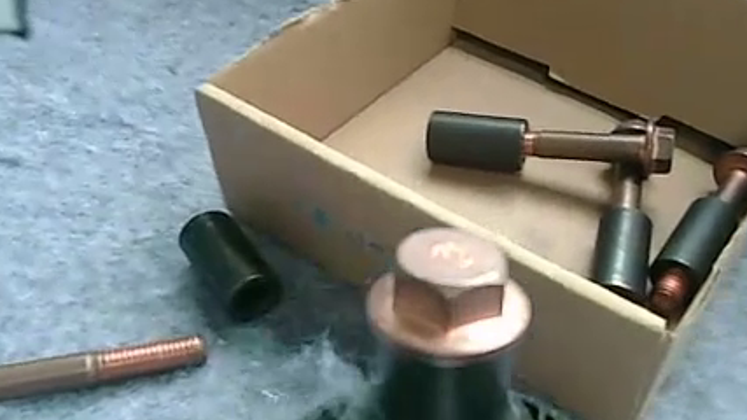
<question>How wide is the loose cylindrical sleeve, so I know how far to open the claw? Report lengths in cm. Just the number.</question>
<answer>2.0</answer>
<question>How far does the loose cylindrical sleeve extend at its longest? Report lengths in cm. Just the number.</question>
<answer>3.8</answer>
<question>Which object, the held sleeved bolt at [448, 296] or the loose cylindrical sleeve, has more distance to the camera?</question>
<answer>loose cylindrical sleeve</answer>
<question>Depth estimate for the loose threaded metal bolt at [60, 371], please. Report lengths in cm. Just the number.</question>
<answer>21.3</answer>
